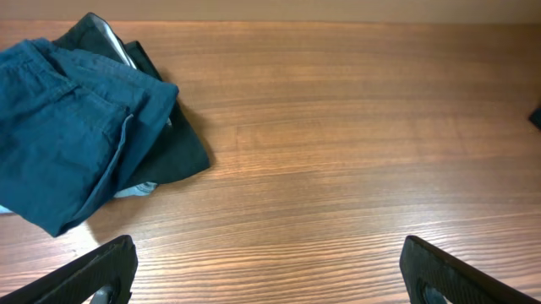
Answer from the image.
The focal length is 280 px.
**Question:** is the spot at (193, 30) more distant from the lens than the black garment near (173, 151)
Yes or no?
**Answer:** yes

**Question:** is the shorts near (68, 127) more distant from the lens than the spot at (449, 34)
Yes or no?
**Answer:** no

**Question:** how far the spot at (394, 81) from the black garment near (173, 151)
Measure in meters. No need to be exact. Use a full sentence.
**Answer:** Taking depth into account, the spot at (394, 81) and the black garment near (173, 151) are 0.50 m apart.

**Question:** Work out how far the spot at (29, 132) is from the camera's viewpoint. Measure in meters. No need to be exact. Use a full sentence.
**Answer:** The spot at (29, 132) has a depth from the camera of 0.34 m.

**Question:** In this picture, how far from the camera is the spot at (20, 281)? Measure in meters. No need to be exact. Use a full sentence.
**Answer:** From the viewpoint of this photo, the spot at (20, 281) is 0.39 m away.

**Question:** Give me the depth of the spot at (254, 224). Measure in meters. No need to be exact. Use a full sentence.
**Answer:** The z-distance from the camera to the spot at (254, 224) is 0.46 m.

